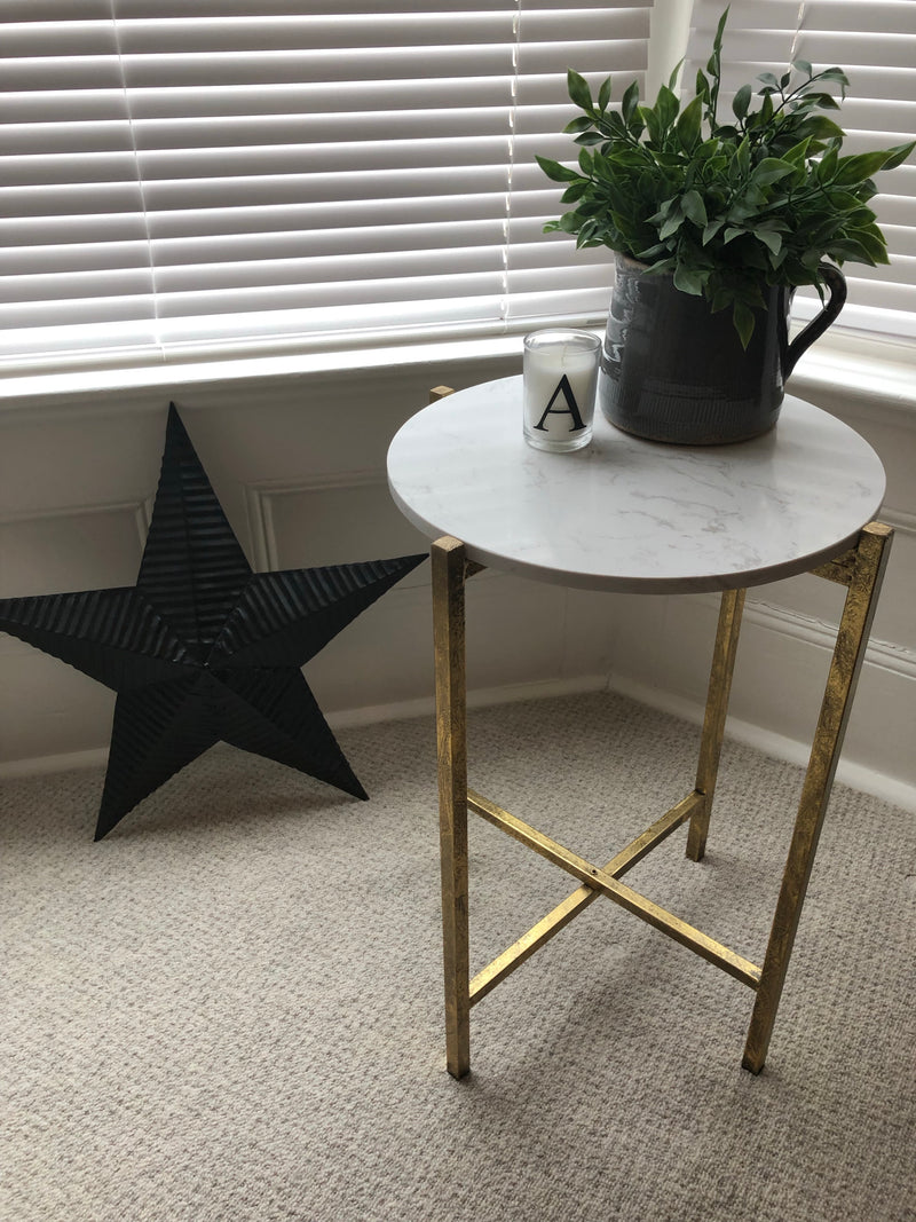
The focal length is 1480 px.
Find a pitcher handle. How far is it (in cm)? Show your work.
Location: (820, 317)
Endpoints: (787, 377), (842, 273)
Size in the image = √((842 - 787)² + (377 - 273)²) = 118 px
Real size ≈ 9.3 cm
Distance from the camera = focal length × real size / size in the image = 1480 × 9.3 / 118 = 116.6 cm
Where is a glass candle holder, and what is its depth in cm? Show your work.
Location: (560, 387)
Endpoints: (555, 450), (563, 330)
Size in the image = √((563 - 555)² + (450 - 330)²) = 120 px
Real size ≈ 9.6 cm
Distance from the camera = focal length × real size / size in the image = 1480 × 9.6 / 120 = 118.4 cm
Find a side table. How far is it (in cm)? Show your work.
Location: (638, 552)
Endpoints: (462, 1075), (647, 444)
Size in the image = √((647 - 462)² + (1075 - 444)²) = 658 px
Real size ≈ 51.6 cm
Distance from the camera = focal length × real size / size in the image = 1480 × 51.6 / 658 = 116.1 cm
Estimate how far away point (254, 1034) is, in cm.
137.0
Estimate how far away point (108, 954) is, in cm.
145.4
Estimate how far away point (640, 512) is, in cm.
113.1
